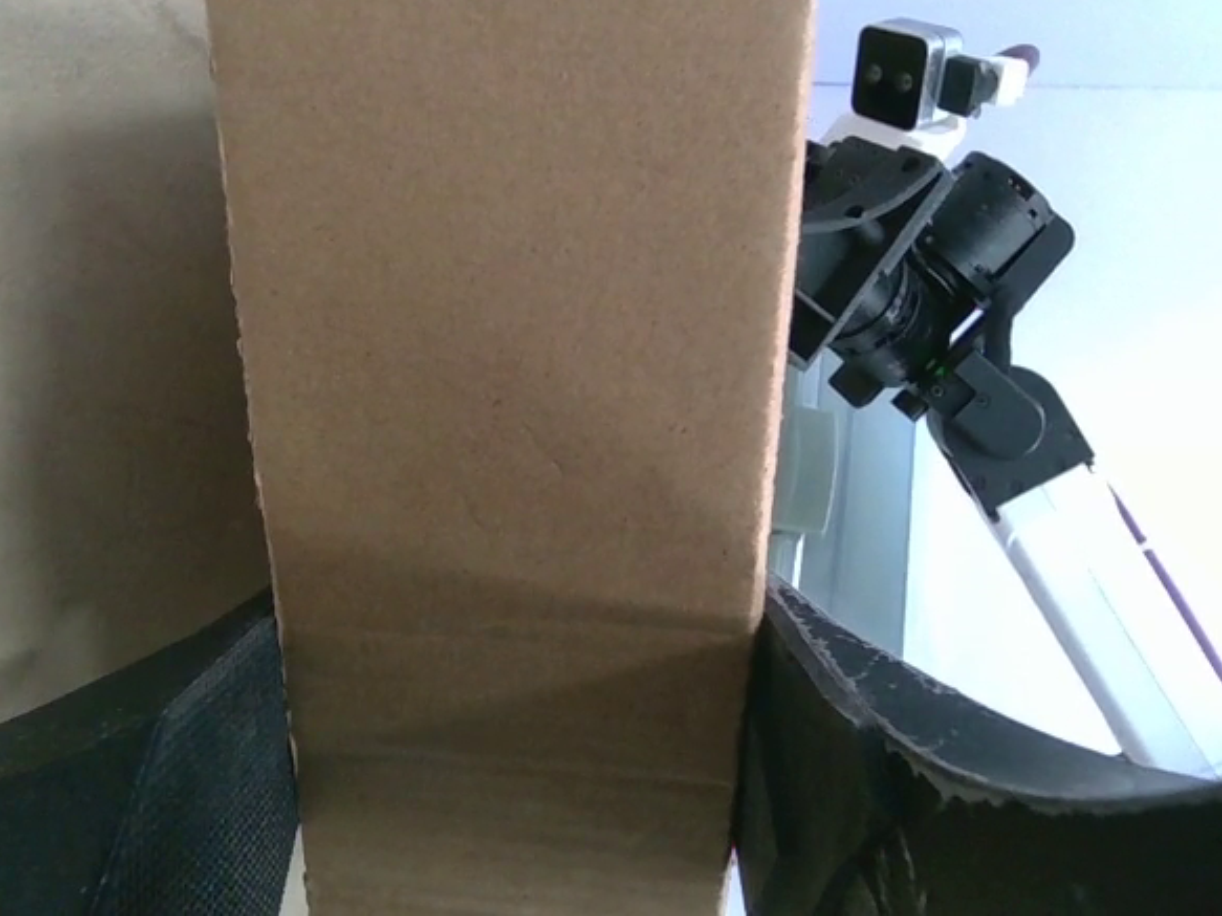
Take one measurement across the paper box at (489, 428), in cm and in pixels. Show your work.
Physical span ~ 5.9 cm
Opposite edges: (254, 444), (777, 409)
Span in pixels = sqrt((777 - 254)**2 + (444 - 409)**2) = 524 px
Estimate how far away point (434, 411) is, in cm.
10.0
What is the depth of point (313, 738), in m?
0.116
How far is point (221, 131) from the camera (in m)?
0.091
